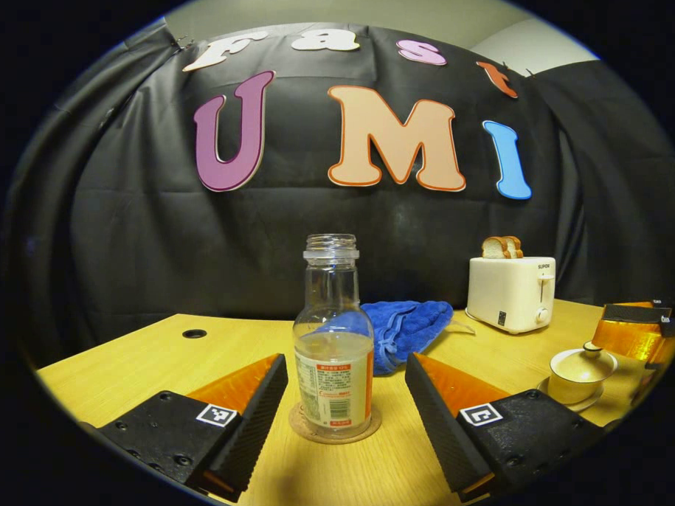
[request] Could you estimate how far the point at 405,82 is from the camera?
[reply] 0.445 m
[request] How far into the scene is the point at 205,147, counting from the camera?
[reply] 0.432 m
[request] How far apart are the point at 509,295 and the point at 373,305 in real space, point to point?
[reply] 0.273 m
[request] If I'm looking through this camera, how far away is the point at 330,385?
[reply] 0.130 m
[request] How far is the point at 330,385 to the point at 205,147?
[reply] 0.567 m
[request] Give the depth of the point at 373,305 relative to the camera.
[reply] 0.473 m
